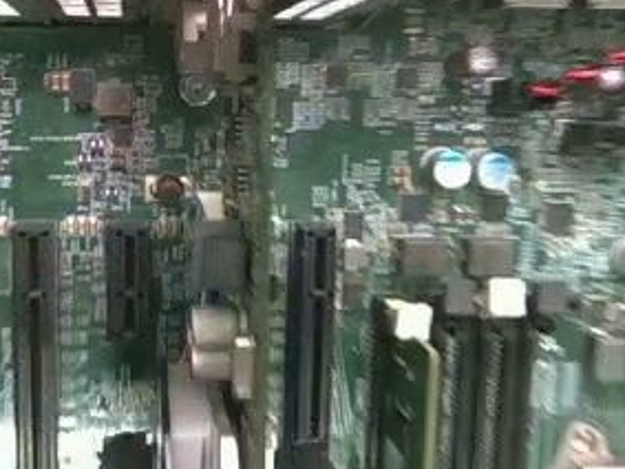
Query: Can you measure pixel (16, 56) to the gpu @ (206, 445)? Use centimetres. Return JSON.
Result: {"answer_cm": 9.8}
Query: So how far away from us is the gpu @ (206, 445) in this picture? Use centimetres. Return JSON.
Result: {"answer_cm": 13.1}
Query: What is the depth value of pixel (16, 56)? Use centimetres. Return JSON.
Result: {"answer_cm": 17.9}
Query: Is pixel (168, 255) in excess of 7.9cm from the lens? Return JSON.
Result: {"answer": true}
